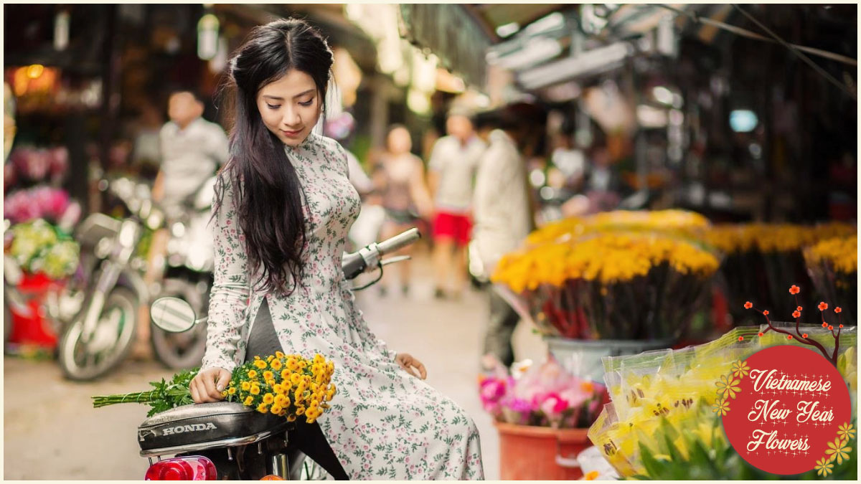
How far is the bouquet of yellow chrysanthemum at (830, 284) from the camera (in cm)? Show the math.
Edge pixels: (847, 236), (847, 324)
Physical size: about 36.8 cm
Apparent size = 324 - 236 = 88 px
Focal length: about 1020 px
Depth = focal length * physical size / apparent size = 1020 * 36.8 / 88 = 426.5 cm
